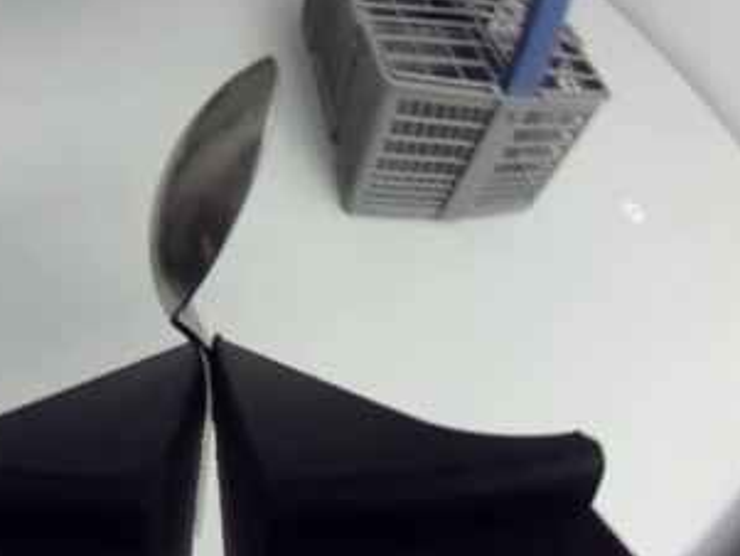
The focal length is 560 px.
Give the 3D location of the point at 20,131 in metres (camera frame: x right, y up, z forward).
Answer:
(-0.244, 0.102, 0.330)

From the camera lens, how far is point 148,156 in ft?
1.137

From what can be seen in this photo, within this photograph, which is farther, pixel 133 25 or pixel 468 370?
pixel 133 25

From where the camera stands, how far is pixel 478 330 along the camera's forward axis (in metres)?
0.346

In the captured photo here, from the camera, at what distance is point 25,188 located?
31.1cm

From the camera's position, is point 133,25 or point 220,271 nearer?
point 220,271

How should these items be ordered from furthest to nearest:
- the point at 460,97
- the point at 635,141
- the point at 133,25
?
the point at 635,141
the point at 133,25
the point at 460,97

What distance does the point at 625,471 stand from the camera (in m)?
0.325

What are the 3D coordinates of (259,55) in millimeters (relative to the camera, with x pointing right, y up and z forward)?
(-84, 179, 419)

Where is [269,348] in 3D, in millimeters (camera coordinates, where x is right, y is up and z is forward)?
(-55, -39, 307)

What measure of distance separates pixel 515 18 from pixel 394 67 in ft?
0.416

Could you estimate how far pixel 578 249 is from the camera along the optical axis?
0.400 meters

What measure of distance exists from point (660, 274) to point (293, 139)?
310mm

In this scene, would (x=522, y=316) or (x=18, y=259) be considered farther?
(x=522, y=316)

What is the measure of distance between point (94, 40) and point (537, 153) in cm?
35.4

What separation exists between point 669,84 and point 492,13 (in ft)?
1.239

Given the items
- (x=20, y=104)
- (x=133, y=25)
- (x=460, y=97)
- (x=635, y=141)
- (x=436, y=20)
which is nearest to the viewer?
(x=460, y=97)

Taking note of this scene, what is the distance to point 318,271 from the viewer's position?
338 mm

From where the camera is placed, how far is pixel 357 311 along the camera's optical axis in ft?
1.090

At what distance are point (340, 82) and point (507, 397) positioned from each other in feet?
0.737

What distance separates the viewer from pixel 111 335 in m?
0.285

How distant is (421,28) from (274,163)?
0.456ft

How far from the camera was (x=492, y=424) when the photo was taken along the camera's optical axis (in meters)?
0.318
